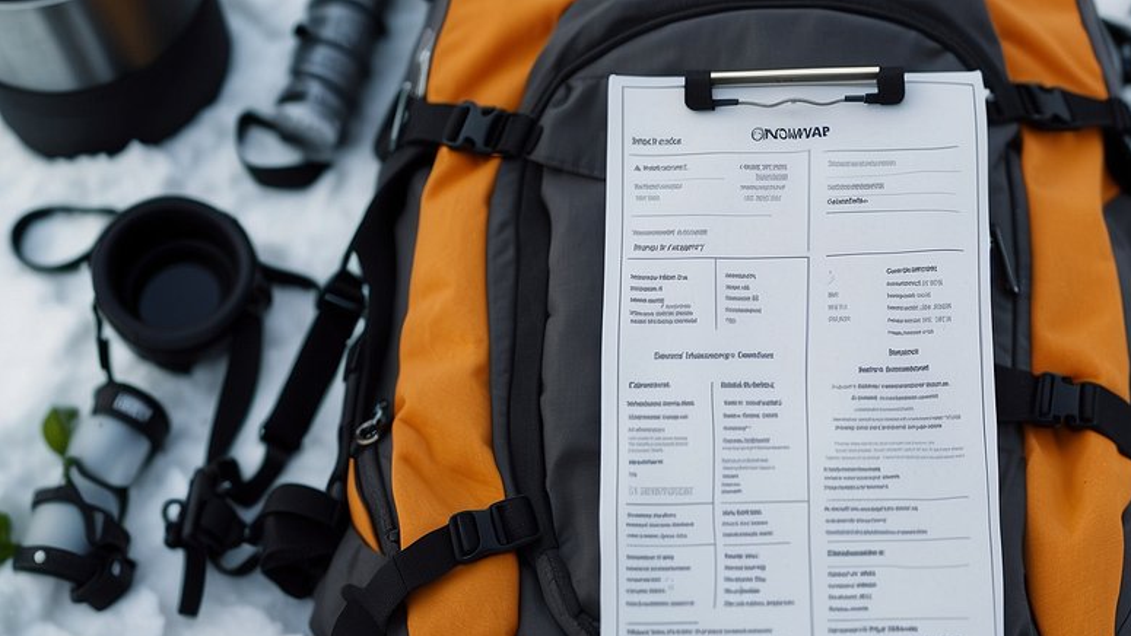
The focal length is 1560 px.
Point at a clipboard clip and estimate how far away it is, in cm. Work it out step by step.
Location: (785, 78)
Edges: (683, 88), (904, 83)
Size in the image = √((904 - 683)² + (88 - 83)²) = 221 px
Actual size ≈ 9.9 cm
Depth = focal length × actual size / size in the image = 1560 × 9.9 / 221 = 69.9 cm
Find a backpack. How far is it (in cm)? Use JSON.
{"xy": [534, 307], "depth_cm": 69.6}
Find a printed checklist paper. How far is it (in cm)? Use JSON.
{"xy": [797, 398], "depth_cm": 68.8}
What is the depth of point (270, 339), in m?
0.814
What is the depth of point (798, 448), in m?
0.684
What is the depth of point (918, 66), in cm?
71.4
